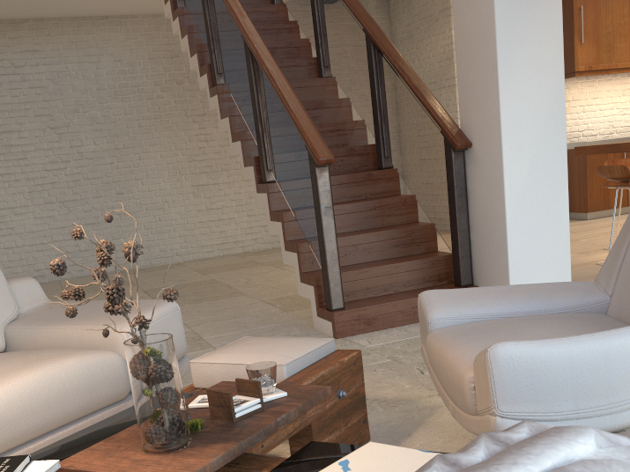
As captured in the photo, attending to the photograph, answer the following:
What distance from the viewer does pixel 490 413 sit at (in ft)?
6.35

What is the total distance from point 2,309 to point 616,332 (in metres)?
2.60

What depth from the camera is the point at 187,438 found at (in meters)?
1.85

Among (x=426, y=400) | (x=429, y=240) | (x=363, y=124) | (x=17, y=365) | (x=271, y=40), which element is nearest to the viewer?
(x=17, y=365)

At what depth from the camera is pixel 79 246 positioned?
932cm

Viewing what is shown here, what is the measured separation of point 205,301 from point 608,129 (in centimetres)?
610

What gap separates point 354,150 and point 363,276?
134cm

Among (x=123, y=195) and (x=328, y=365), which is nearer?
(x=328, y=365)

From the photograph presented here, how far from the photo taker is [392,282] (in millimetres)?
4915

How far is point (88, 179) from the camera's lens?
9.33 meters

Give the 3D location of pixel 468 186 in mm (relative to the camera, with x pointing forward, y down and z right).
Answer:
(4839, -302, 953)

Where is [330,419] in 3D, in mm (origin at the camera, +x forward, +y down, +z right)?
(2531, 616, 52)

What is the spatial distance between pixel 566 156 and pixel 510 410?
301 centimetres

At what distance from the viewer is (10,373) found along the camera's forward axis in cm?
268

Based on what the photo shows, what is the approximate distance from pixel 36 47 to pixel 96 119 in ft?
3.07

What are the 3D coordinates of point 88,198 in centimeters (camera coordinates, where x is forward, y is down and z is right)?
(934, -41, -264)

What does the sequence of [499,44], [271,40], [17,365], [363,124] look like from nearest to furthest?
1. [17,365]
2. [499,44]
3. [363,124]
4. [271,40]

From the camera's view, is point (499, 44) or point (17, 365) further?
point (499, 44)

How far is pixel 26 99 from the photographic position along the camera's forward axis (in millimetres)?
9084

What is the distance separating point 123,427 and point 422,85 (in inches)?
138

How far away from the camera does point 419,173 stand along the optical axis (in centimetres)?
530

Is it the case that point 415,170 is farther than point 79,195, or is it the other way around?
point 79,195

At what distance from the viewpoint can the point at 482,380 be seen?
6.52ft
